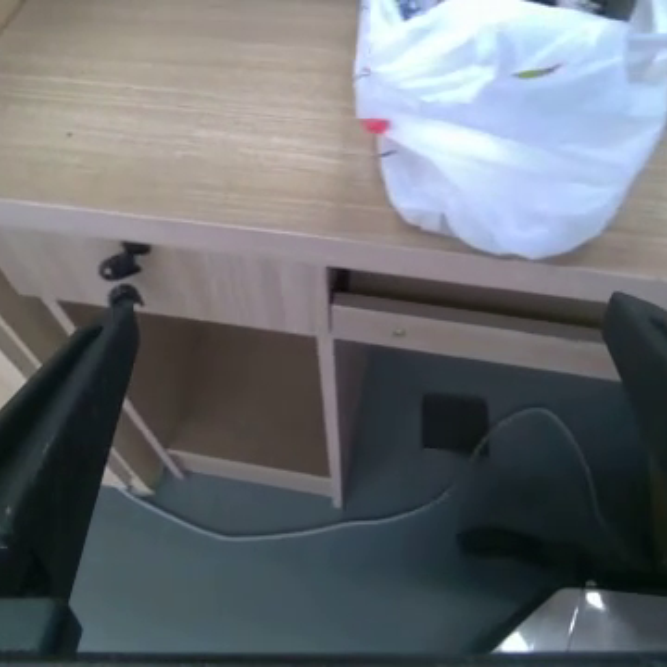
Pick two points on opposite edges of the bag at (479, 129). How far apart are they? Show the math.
Real size ≈ 16.1 cm
Edges: (371, 129), (662, 129)
Size in the image = 662 - 371 = 291 px
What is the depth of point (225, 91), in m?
0.466
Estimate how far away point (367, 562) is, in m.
0.958
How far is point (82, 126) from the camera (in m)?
0.453
